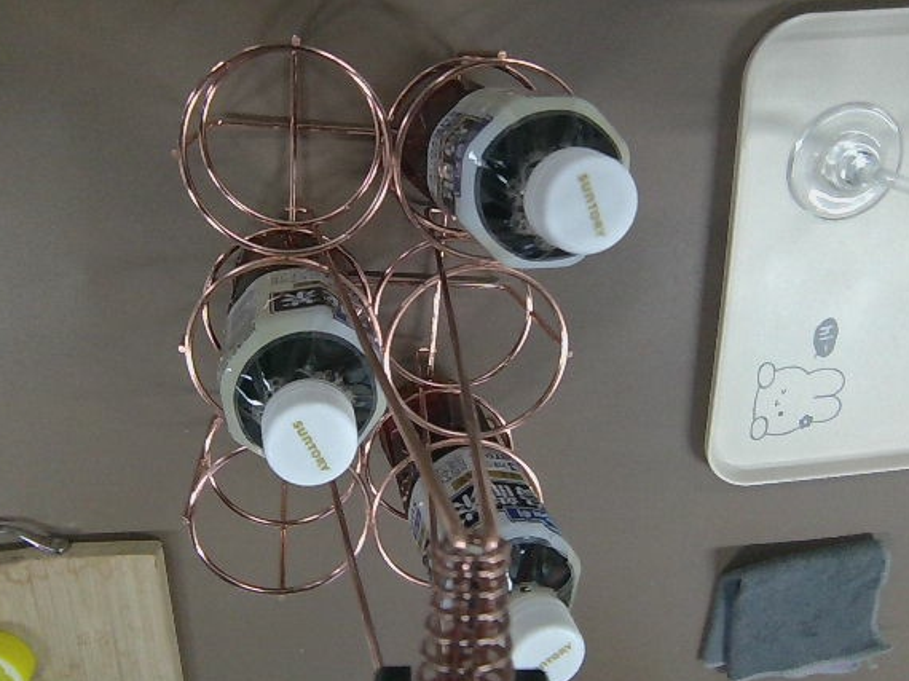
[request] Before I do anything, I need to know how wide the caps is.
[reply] 3.7 cm
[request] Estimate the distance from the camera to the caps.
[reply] 23.8 cm
